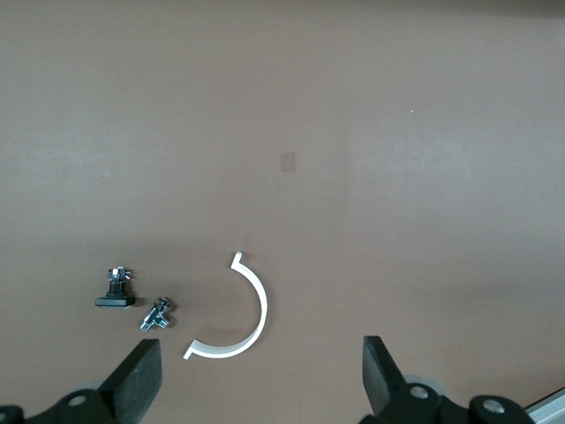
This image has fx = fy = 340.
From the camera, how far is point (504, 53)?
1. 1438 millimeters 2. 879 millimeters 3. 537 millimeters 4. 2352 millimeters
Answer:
3
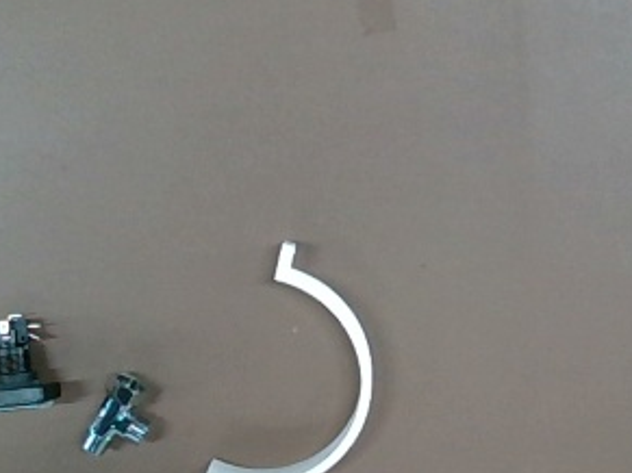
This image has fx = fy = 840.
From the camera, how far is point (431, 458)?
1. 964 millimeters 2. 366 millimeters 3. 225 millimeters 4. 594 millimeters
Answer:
4
